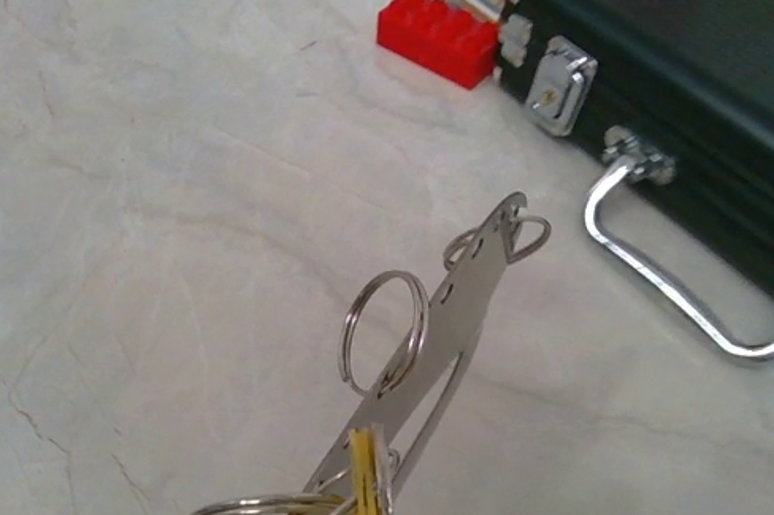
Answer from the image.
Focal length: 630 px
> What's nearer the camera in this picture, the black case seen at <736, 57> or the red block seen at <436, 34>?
black case
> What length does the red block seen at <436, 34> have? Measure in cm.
6.7
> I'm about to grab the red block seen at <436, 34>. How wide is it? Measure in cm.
3.5
